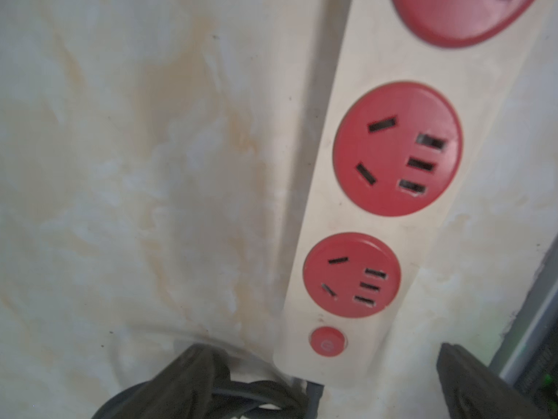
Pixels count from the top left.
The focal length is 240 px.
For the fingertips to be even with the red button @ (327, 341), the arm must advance 0.009m.
